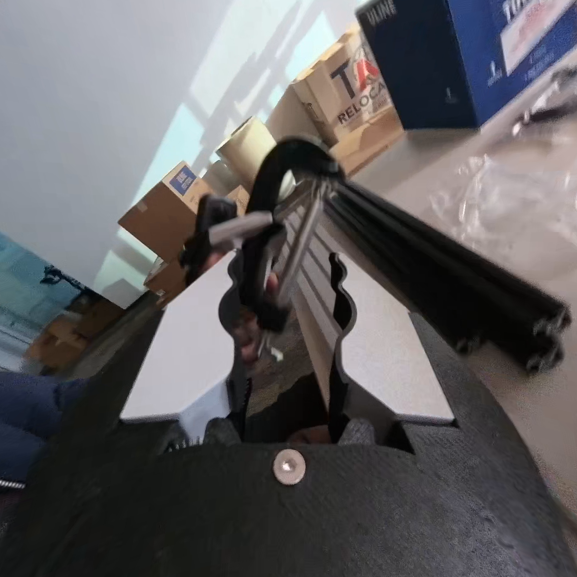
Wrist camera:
Tell me the distance between the camera and the beige table at <528, 412>.
Estimated at 0.23 m.

Compute the norm of the vector from the beige table at <528, 412> to the blue box at <458, 41>.
It's about 0.51 m.

which one is more distant the blue box at <458, 41> or the spot at <93, 180>
Probably the spot at <93, 180>.

Checking: how far is the spot at <336, 278> from the spot at <79, 298>?
About 5.95 m.

